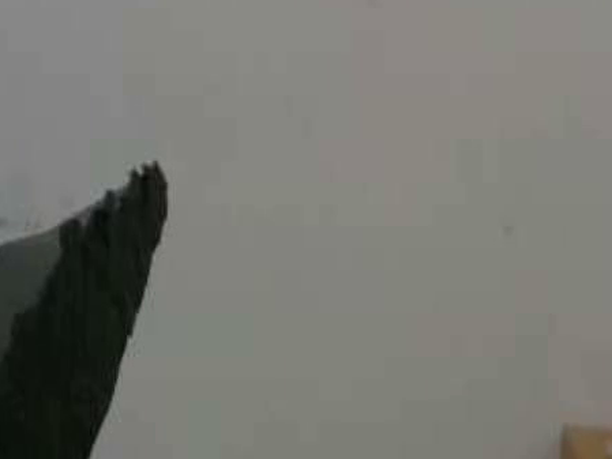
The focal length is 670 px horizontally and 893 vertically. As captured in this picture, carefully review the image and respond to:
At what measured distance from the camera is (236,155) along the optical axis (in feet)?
3.749

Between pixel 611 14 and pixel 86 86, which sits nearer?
pixel 611 14

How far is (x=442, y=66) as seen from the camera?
1.048m

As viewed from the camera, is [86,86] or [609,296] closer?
[609,296]

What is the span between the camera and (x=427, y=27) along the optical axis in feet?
3.457

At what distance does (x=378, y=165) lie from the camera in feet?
3.535

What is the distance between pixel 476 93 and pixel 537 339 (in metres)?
0.310

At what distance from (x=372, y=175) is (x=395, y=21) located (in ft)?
0.634

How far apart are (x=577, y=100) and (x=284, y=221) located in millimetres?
499

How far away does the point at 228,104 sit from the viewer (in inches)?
45.06

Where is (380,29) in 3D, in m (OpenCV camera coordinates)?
(0.126, -0.248, 1.073)

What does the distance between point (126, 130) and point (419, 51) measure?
0.520 metres

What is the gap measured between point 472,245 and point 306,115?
319 mm

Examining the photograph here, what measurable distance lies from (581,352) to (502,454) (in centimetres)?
17.4

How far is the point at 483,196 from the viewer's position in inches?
40.72

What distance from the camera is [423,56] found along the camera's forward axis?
1.056 m

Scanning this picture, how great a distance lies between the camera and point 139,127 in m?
1.188

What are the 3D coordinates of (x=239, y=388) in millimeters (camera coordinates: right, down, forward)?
(-108, 201, 1151)

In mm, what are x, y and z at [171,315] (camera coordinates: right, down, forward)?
(-226, 110, 1182)

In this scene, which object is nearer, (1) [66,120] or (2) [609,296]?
(2) [609,296]

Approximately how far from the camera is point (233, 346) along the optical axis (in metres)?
1.151
